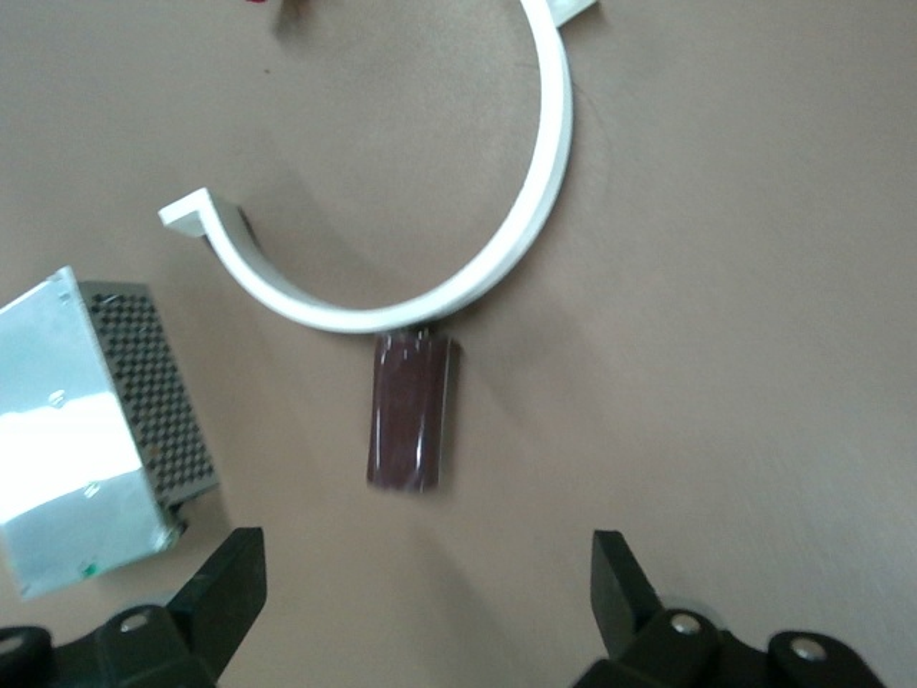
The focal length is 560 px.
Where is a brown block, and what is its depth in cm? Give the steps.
Position in the image: (411, 412)
Opposite edges: (404, 490), (415, 333)
Apparent size = sqrt((415 - 404)^2 + (490 - 333)^2) = 157 px
True size ≈ 6.2 cm
Depth = focal length * true size / apparent size = 560 * 6.2 / 157 = 22.1 cm
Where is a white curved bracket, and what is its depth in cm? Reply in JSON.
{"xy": [490, 270], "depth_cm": 20.4}
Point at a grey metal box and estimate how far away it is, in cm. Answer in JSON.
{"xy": [89, 430], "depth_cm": 24.3}
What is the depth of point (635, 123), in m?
0.20
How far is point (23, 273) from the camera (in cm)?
29.8
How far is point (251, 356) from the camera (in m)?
0.26
